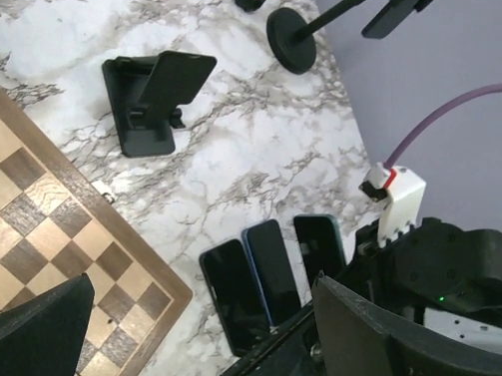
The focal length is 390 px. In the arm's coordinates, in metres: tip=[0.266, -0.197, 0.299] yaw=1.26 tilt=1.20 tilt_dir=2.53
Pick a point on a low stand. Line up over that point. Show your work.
Low stand: pixel (148, 87)
Going straight down, the gripper lands at: (29, 309)
Gap right in the image ≈ 0.067 m
Gap up in the image ≈ 0.216 m
Image right, in the arm's axes = (cos(yaw), sin(yaw)) = (cos(1.26), sin(1.26)) = (0.306, 0.952)
Image up, in the arm's axes = (-sin(yaw), cos(yaw)) = (-0.952, 0.306)
Move = gap right × image right + gap up × image up = 0.067 × (0.306, 0.952) + 0.216 × (-0.952, 0.306) = (-0.185, 0.130) m
New position = tip + move = (0.266, -0.197) + (-0.185, 0.130) = (0.081, -0.067) m
Distance to move = √((-0.185)² + 0.130²) = 0.226 m
Already lined up (within 0.02 m)? 0.226 ≥ 0.02, so no
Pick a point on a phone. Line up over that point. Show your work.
Phone: pixel (226, 266)
Going straight down, the gripper lands at: (29, 309)
Gap right in the image ≈ 0.229 m
Gap up in the image ≈ 0.061 m
Image right, in the arm's axes = (cos(yaw), sin(yaw)) = (cos(1.26), sin(1.26)) = (0.306, 0.952)
Image up, in the arm's axes = (-sin(yaw), cos(yaw)) = (-0.952, 0.306)
Move = gap right × image right + gap up × image up = 0.229 × (0.306, 0.952) + 0.061 × (-0.952, 0.306) = (0.012, 0.237) m
New position = tip + move = (0.266, -0.197) + (0.012, 0.237) = (0.278, 0.040) m
Distance to move = √(0.012² + 0.237²) = 0.237 m
Already lined up (within 0.02 m)? 0.237 ≥ 0.02, so no
